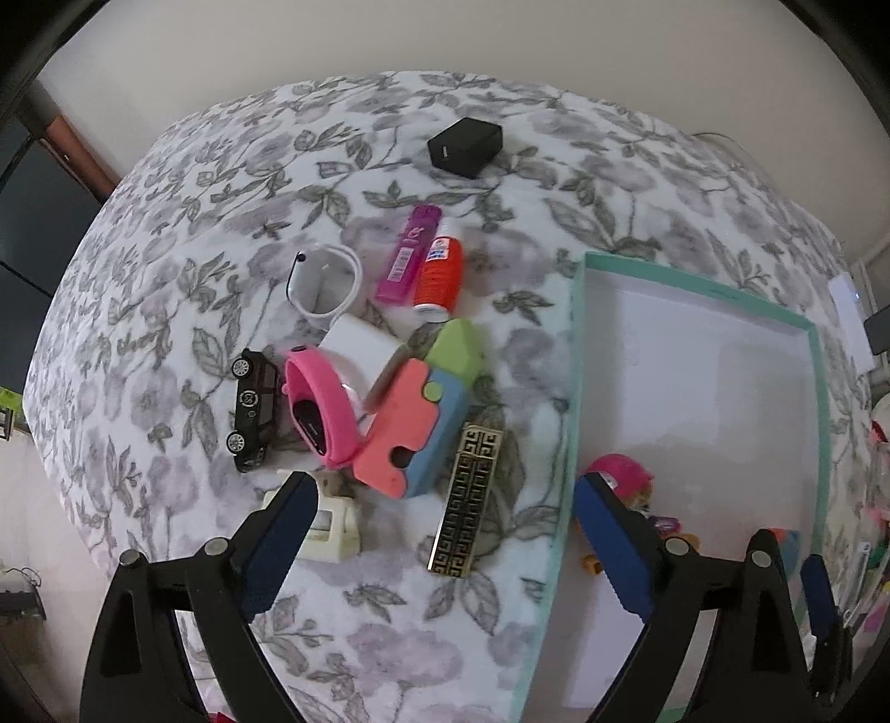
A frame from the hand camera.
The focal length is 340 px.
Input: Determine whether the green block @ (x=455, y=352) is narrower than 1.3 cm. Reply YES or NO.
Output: NO
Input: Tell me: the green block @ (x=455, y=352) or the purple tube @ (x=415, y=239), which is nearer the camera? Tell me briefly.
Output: Should be the green block.
